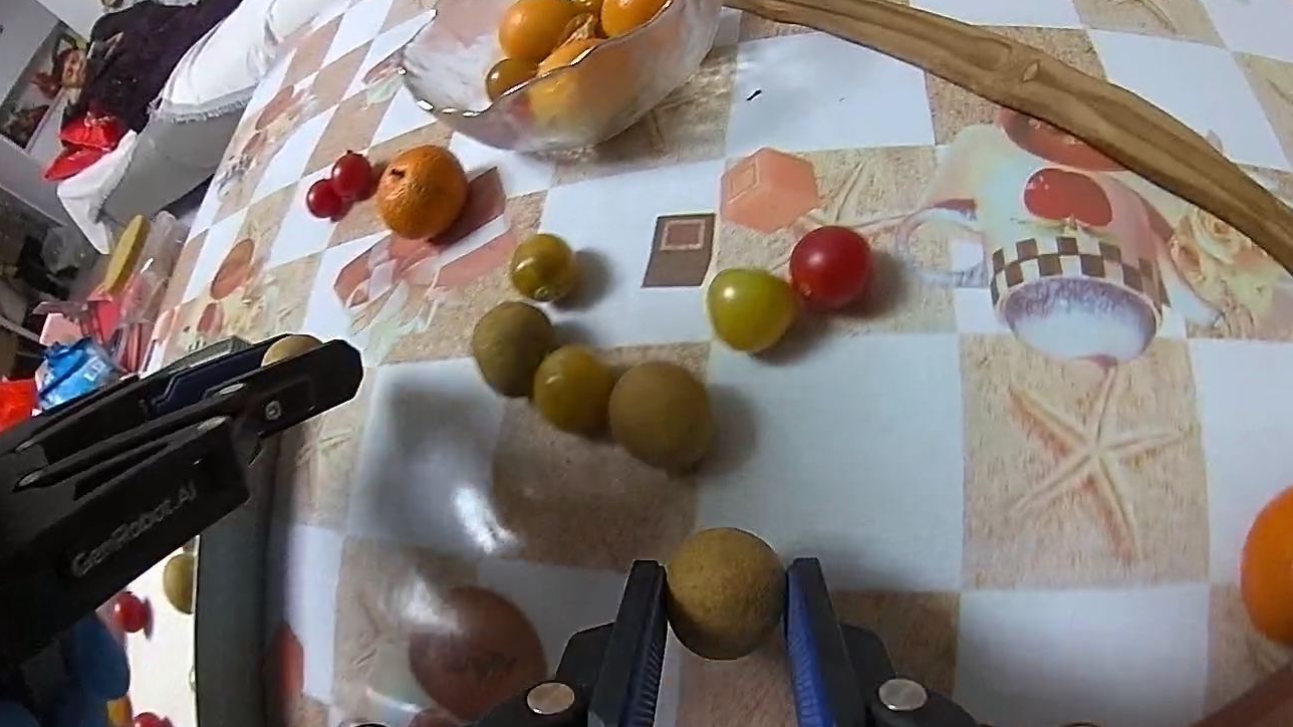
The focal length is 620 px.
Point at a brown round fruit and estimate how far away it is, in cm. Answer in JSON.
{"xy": [725, 591], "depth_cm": 11.3}
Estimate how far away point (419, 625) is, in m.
0.17
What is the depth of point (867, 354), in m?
0.15
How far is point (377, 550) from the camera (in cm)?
18.1
